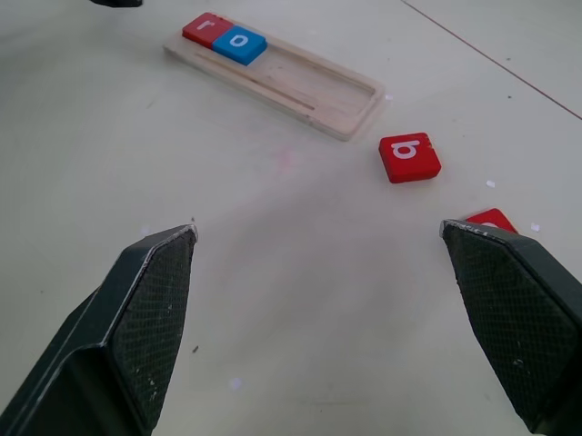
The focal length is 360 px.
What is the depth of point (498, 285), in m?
0.076
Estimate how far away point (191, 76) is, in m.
0.272
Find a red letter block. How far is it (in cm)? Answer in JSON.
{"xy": [409, 156], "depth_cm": 21.8}
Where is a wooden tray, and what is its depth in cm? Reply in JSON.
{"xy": [318, 91], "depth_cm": 25.9}
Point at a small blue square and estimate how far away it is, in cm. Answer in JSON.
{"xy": [239, 44], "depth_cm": 27.7}
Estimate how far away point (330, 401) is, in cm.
13.1
